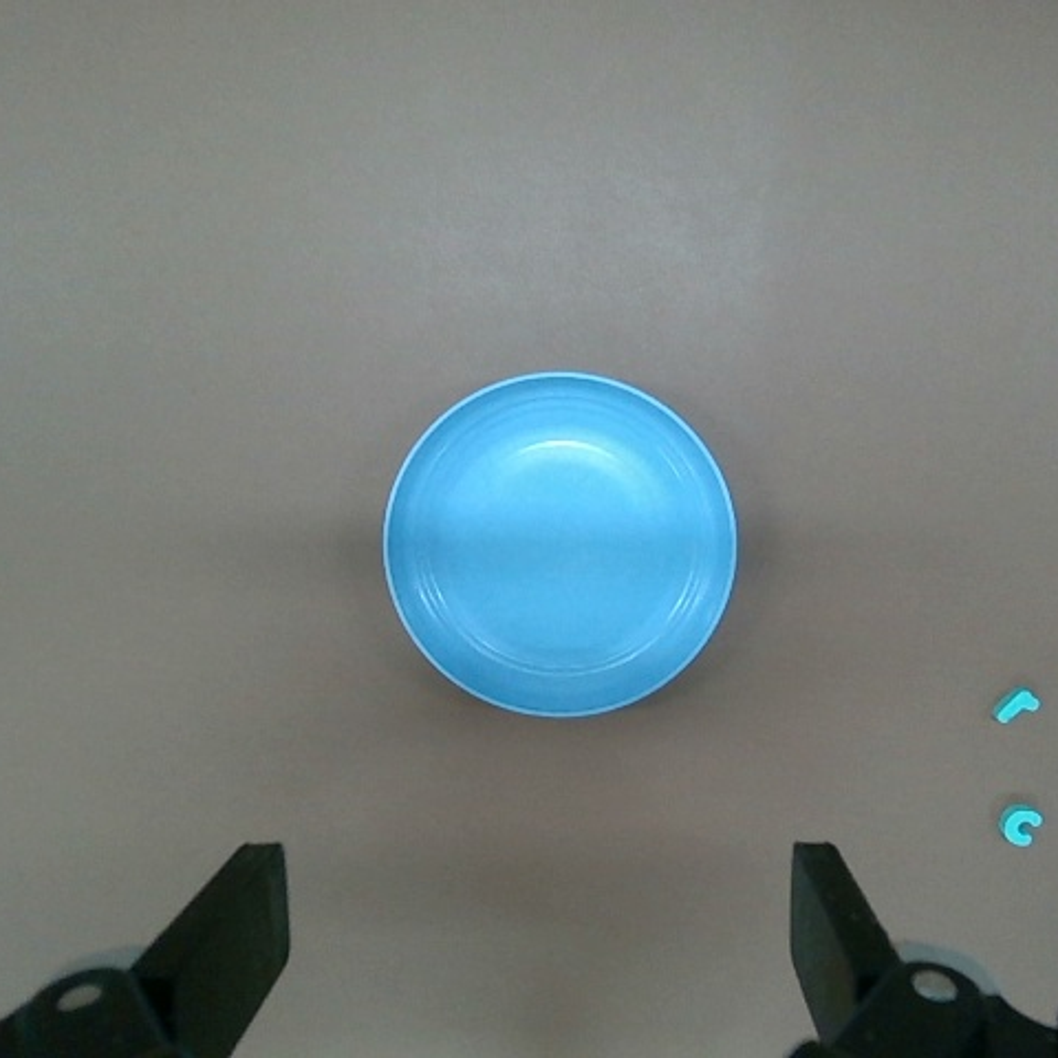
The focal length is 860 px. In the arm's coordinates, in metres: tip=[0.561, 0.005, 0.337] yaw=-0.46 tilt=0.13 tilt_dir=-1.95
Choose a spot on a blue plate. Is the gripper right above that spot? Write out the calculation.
Blue plate: at (560, 523)
Going straight down, the gripper lands at: (571, 518)
Gap right in the picture ≈ -0.005 m
Gap up in the picture ≈ -0.003 m
Picture right, in the arm's axes = (cos(yaw), sin(yaw)) = (cos(-0.46), sin(-0.46)) = (0.896, -0.444)
Picture up, in the arm's axes = (-sin(yaw), cos(yaw)) = (0.444, 0.896)
Move = gap right × picture right + gap up × picture up = -0.005 × (0.896, -0.444) + (-0.003) × (0.444, 0.896) = (-0.006, 0.000) m
New position = tip + move = (0.561, 0.005) + (-0.006, 0.000) = (0.555, 0.005) m
Length of the move = √((-0.006)² + 0.000²) = 0.006 m
Lined up (within 0.02 m)? 0.006 < 0.02, so yes
